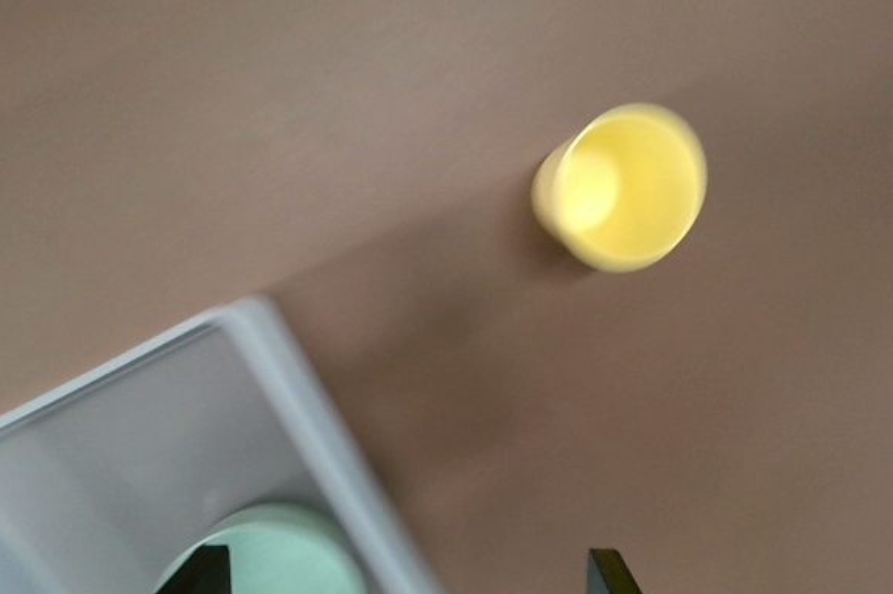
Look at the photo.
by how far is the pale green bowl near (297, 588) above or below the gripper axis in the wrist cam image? 13.4 centimeters down
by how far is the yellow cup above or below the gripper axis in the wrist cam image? 13.0 centimeters up
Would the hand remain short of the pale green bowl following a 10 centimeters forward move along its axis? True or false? True
